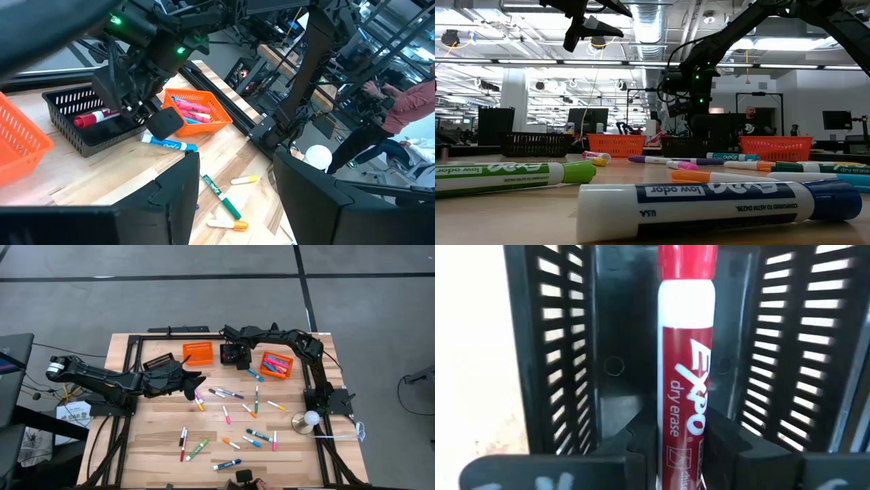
In this picture, how far from the camera is the blue marker at 170,144?
A. 27.2 cm
B. 44.2 cm
Answer: B
what sideways move puts the gripper in line with the blue marker at 170,144?
A. 10.9 cm to the left
B. 10.9 cm to the right
Answer: A
